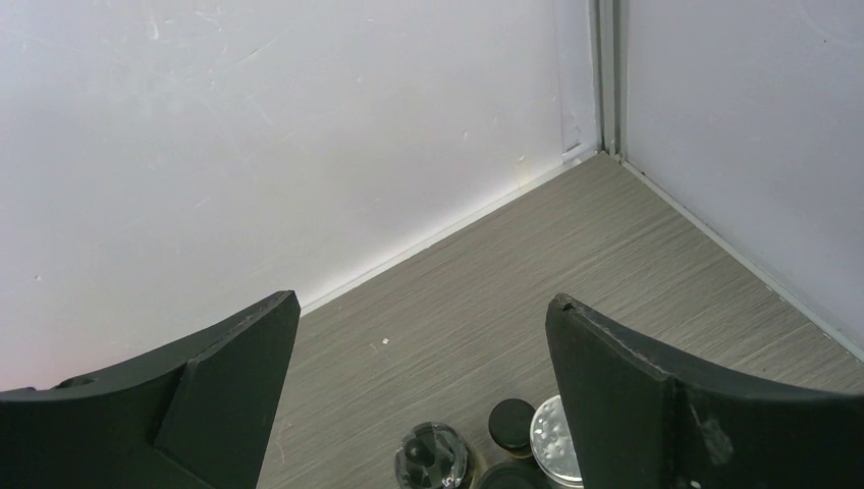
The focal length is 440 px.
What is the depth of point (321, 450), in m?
0.51
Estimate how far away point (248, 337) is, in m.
0.11
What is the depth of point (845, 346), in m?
0.40
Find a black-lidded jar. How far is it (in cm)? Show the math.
Pixel: (511, 417)
Edge pixels: (510, 456), (511, 398)
Apparent size = sqrt((511 - 510)^2 + (456 - 398)^2) = 58 px
Actual size: about 4.4 cm
Depth = focal length * actual size / apparent size = 440 * 4.4 / 58 = 33.4 cm
